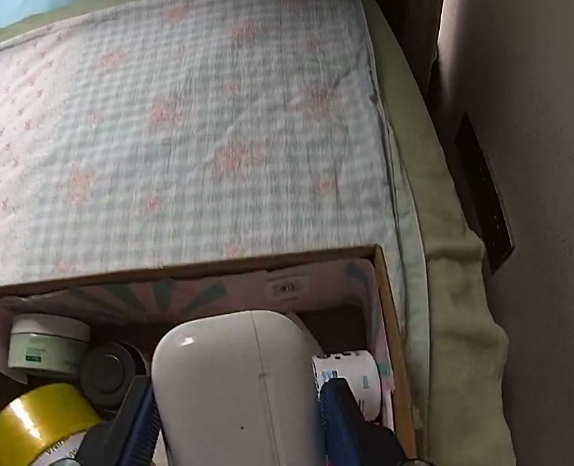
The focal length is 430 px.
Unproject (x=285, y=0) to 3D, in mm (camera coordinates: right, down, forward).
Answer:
(7, -323, 525)

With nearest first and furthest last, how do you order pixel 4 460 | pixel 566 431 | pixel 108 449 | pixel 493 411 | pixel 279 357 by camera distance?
pixel 108 449 → pixel 279 357 → pixel 4 460 → pixel 493 411 → pixel 566 431

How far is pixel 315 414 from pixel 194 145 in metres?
0.36

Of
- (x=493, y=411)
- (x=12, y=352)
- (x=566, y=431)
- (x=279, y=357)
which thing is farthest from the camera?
(x=566, y=431)

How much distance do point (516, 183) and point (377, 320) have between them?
0.38m

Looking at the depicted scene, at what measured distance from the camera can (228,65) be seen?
0.47 m

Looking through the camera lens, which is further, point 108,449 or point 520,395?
point 520,395

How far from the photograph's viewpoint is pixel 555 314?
424mm

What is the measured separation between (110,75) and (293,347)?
51.0 cm

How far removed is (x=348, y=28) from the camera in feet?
1.59

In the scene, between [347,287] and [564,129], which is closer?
[347,287]

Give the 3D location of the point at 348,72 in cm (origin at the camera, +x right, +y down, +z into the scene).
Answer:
(7.3, -18.4, 45.8)

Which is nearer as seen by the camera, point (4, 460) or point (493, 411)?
point (4, 460)

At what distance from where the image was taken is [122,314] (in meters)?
0.31

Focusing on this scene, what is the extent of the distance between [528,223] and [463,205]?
21.3 centimetres

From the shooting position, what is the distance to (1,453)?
0.702ft

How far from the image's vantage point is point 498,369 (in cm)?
32.4

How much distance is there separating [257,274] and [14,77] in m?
0.55

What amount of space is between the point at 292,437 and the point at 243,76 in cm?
43.6

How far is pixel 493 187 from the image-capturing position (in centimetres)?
58.7

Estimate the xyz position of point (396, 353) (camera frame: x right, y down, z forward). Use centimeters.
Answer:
(6.1, 6.5, 22.2)

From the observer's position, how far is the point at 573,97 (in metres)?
0.36

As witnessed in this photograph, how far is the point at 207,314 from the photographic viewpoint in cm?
30.8
